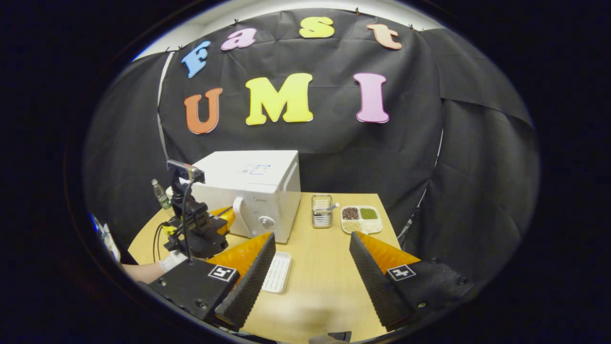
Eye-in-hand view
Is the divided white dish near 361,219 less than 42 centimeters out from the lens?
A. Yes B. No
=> B
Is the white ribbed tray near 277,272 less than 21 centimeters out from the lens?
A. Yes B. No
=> B
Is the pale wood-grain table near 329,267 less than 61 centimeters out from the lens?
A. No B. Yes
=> B
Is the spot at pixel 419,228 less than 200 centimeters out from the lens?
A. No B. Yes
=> B
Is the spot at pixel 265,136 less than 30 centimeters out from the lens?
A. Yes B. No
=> B
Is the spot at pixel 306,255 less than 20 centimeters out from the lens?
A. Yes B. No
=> B
